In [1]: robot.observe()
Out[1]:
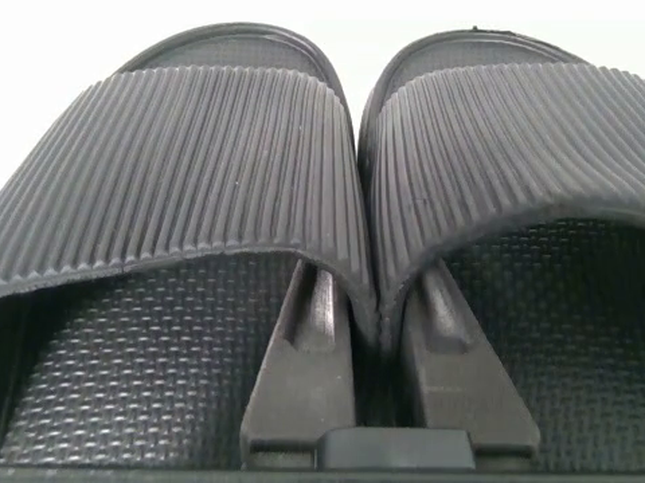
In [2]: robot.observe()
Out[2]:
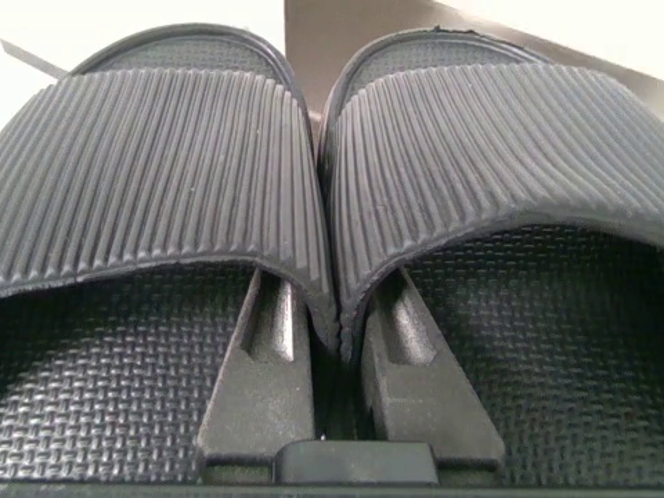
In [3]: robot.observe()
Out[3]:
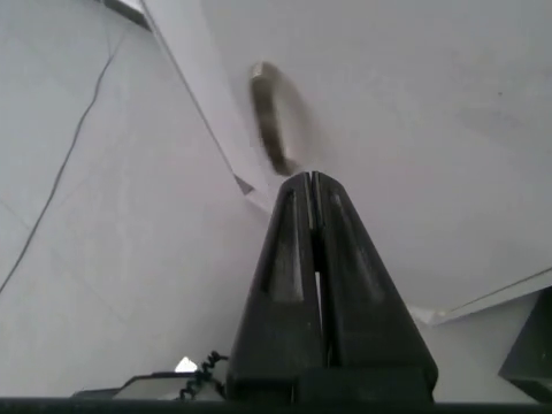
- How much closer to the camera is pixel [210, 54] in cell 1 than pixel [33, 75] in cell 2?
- 36.4 in
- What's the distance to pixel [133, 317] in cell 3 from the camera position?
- 40.2 in
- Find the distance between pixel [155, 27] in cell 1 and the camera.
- 9.4 in
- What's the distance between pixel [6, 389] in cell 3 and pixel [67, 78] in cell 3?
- 40.5 in
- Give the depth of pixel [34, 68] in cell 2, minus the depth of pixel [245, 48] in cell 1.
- 35.7 in
